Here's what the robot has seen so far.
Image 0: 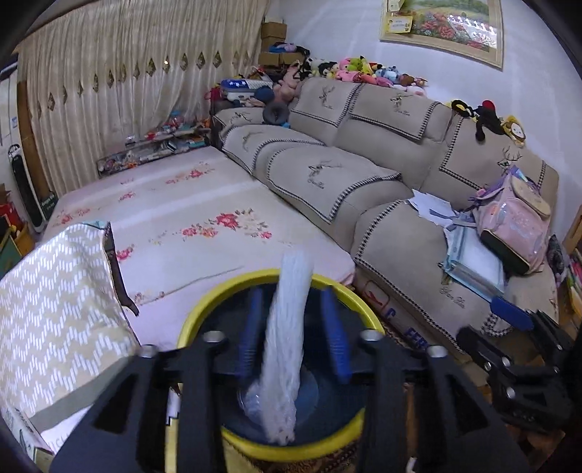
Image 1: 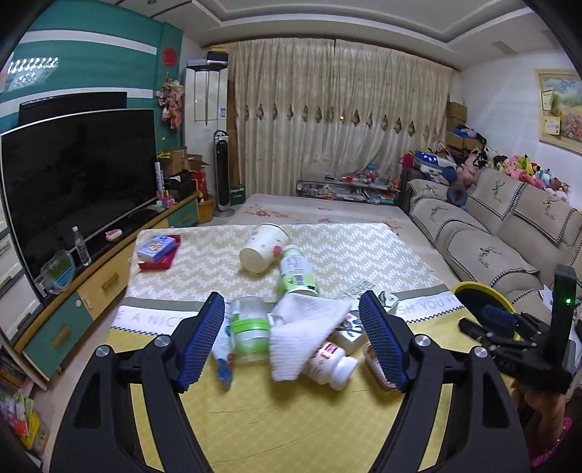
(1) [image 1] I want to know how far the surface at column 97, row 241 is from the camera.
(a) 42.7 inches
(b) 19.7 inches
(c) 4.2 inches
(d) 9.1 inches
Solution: (a) 42.7 inches
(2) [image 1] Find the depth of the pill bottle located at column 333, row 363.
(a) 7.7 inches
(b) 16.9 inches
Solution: (a) 7.7 inches
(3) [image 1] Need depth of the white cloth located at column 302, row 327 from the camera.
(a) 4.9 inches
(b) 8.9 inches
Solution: (b) 8.9 inches
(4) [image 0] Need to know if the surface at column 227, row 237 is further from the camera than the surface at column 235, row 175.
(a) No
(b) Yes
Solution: (a) No
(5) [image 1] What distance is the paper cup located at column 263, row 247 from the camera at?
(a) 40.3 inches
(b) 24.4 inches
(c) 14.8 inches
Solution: (c) 14.8 inches
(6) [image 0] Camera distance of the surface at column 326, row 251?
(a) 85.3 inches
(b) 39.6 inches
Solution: (b) 39.6 inches
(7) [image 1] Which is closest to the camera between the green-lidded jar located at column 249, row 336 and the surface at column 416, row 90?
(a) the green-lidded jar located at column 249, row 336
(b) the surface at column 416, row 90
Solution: (a) the green-lidded jar located at column 249, row 336
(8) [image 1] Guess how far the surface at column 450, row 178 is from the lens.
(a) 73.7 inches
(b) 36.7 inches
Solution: (a) 73.7 inches
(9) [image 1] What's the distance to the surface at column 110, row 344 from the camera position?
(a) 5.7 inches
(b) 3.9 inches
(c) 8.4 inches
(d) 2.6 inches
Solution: (c) 8.4 inches
